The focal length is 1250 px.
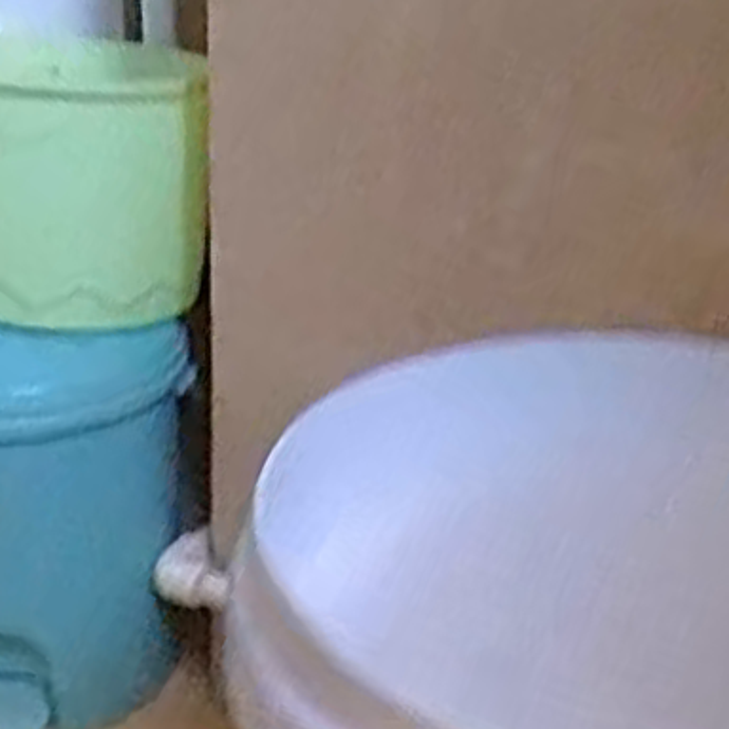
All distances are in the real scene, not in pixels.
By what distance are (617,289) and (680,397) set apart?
133 mm

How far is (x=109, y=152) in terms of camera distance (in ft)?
2.341

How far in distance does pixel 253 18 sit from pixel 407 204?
0.422ft

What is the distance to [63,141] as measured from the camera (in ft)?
2.327

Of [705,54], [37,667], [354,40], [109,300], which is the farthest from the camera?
[37,667]

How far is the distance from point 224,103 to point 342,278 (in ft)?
0.385

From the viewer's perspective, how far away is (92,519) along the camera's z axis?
79.3cm

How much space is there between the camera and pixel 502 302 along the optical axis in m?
0.670

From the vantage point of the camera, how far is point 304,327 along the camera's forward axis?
733 mm

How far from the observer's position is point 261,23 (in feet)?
2.194

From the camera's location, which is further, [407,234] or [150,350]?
[150,350]

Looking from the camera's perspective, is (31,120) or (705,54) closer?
(705,54)

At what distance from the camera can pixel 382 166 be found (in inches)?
26.43

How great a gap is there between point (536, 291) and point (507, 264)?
0.81 inches

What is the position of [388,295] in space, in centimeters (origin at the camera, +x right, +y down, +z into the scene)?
(1.4, -3.9, 70.2)

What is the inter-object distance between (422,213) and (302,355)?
0.121 m

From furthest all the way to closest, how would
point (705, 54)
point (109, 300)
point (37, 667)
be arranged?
point (37, 667)
point (109, 300)
point (705, 54)

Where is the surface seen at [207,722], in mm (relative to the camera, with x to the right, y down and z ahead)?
(-99, 228, 800)

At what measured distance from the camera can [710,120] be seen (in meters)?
0.515

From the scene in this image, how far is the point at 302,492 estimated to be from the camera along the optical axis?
0.493 m

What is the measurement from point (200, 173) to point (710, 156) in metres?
0.308

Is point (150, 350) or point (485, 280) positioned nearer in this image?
point (485, 280)

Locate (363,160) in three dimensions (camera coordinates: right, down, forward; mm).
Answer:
(0, -111, 676)
